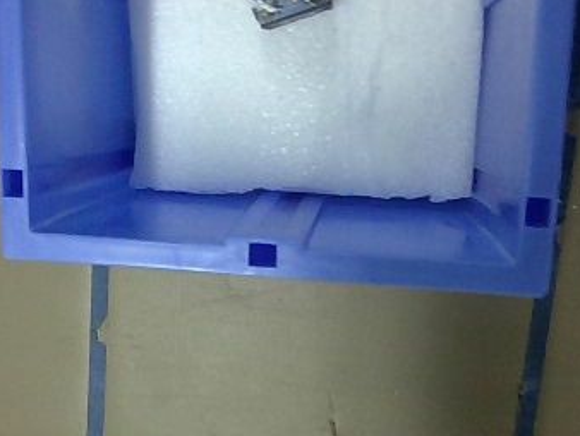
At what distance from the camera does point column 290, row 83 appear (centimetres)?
Roughly 38.6 centimetres
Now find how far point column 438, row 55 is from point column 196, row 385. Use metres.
Roughly 0.218 metres
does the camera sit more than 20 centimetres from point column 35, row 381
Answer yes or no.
Yes
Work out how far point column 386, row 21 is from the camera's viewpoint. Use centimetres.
Roughly 38.0 centimetres
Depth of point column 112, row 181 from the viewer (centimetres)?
Roughly 38.2 centimetres
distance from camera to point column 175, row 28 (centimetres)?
Roughly 38.7 centimetres
